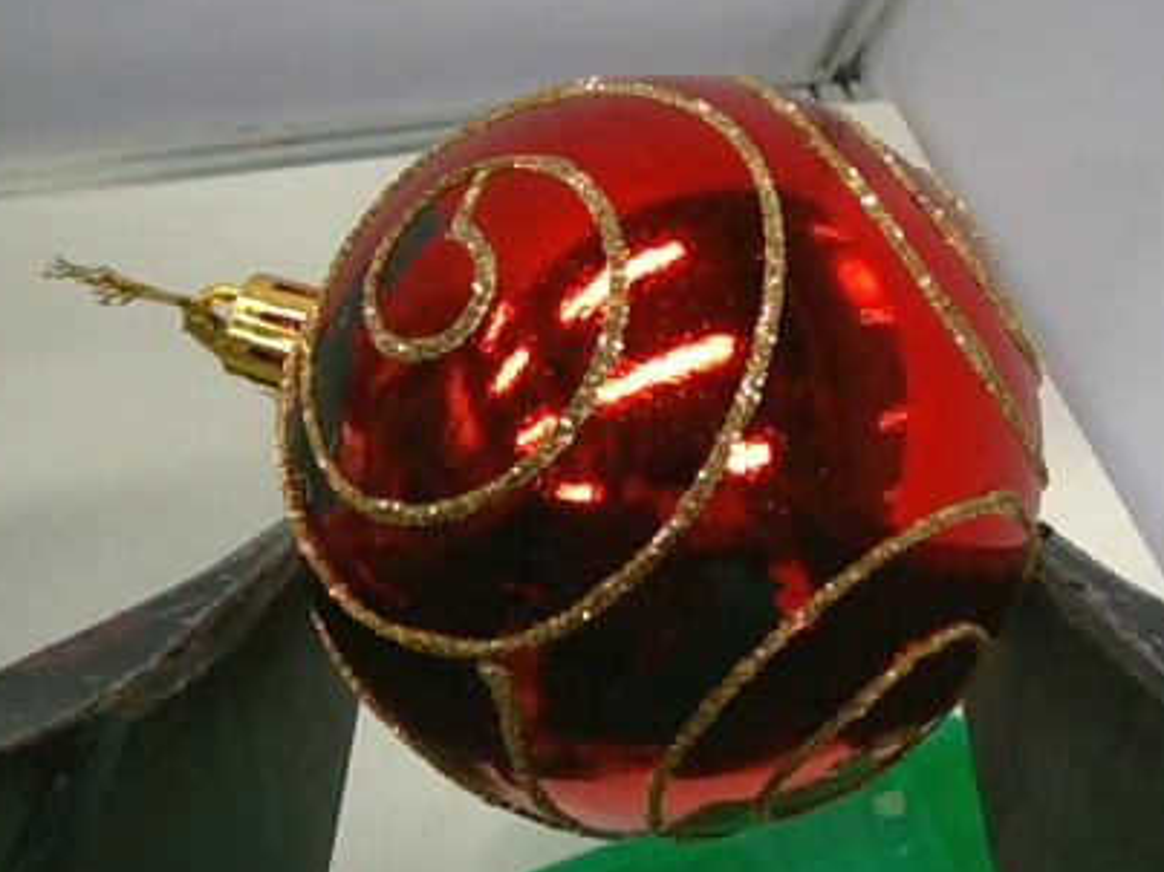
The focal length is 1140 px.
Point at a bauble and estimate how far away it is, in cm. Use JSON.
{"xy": [657, 454], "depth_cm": 8.6}
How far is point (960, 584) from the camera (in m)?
0.095
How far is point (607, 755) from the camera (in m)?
0.091
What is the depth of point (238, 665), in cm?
9.7
